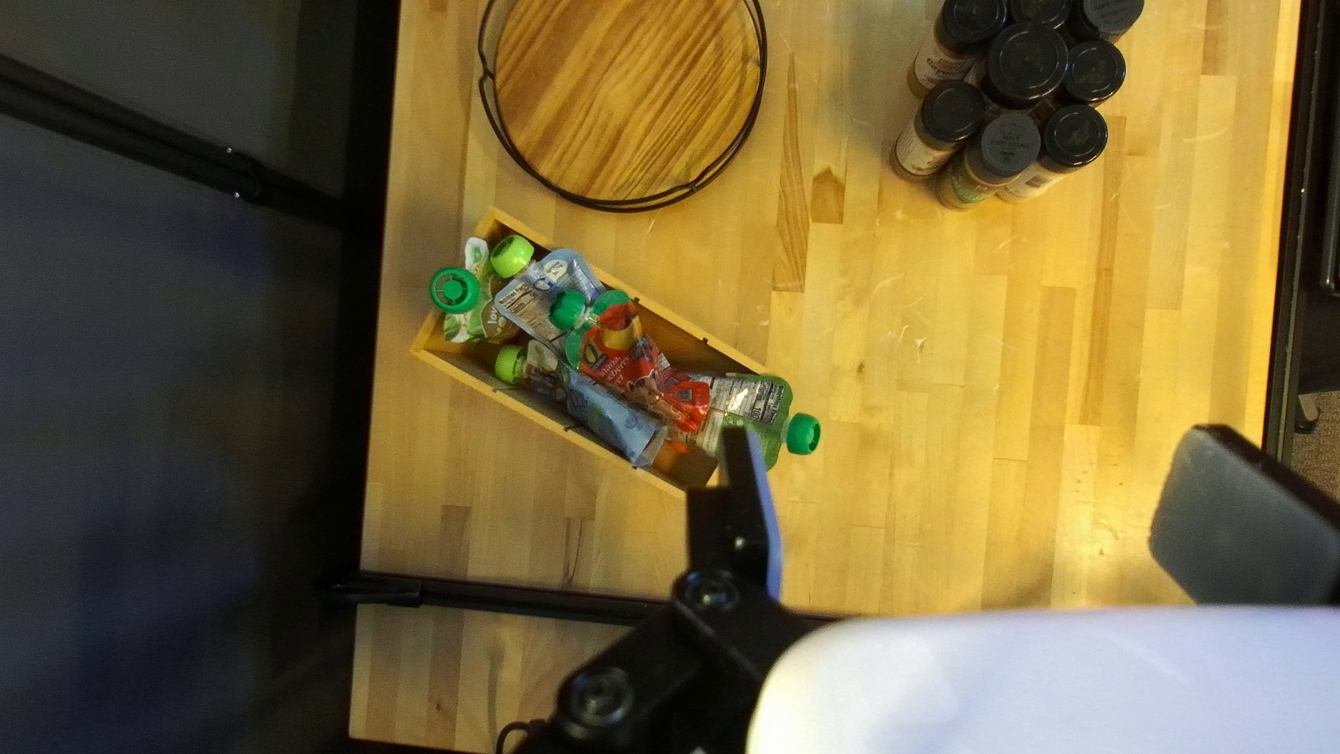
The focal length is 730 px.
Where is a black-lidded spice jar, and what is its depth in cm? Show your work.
Position in the image: (951, 111)
Opposite edges: (916, 111), (957, 150)
Size in pixels = √((957 - 916)² + (150 - 111)²) = 57 px
True size ≈ 4.0 cm
Depth = focal length × true size / size in pixels = 730 × 4.0 / 57 = 51.2 cm
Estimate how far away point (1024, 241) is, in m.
0.623
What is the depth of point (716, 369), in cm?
63.6
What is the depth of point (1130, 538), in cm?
61.7
